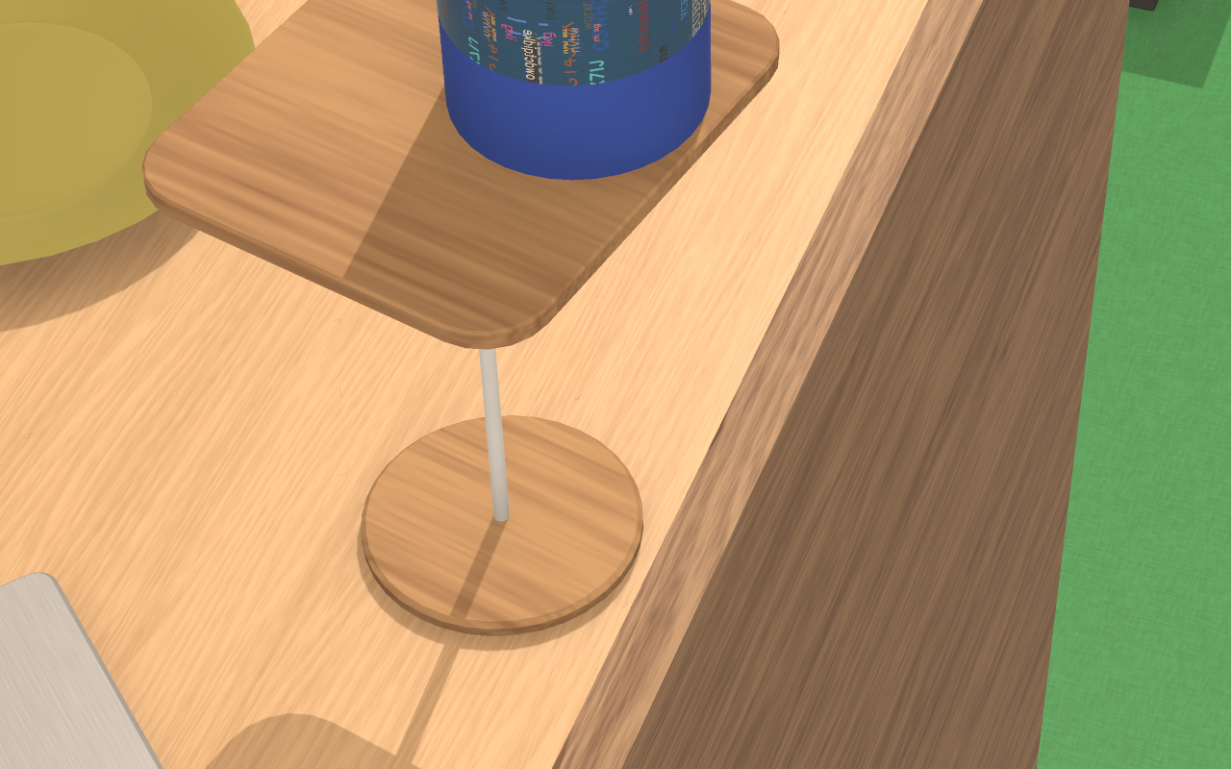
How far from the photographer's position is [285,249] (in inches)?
37.45

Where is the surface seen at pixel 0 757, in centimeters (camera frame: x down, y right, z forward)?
(13.3, -21.9, 107.3)

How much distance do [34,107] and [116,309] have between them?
0.133 meters

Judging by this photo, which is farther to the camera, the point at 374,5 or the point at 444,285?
the point at 374,5

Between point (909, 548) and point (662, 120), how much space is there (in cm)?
40.3

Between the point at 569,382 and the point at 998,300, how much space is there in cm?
26.3

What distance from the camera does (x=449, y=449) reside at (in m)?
1.174

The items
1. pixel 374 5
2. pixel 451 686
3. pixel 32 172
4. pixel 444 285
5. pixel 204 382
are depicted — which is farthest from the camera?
pixel 32 172

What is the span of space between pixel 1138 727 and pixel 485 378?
1.211 m

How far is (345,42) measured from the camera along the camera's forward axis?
40.15 inches

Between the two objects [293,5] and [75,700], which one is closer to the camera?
[75,700]

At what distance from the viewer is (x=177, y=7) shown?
4.444 feet

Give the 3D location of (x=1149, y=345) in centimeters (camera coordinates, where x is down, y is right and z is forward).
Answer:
(-3.2, 43.6, 246.0)

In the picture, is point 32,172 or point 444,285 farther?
point 32,172

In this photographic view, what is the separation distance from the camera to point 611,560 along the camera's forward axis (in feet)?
3.717

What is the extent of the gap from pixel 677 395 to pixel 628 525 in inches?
3.05

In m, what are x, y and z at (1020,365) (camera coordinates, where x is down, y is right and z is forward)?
(-0.009, 0.201, 1.498)

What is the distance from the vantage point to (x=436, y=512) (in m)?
1.152

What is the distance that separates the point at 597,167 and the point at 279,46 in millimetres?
128

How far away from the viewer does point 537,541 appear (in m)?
1.140

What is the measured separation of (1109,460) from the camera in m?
2.375

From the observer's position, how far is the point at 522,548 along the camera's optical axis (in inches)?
44.82

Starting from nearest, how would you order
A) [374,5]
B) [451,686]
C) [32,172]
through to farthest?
[374,5] < [451,686] < [32,172]
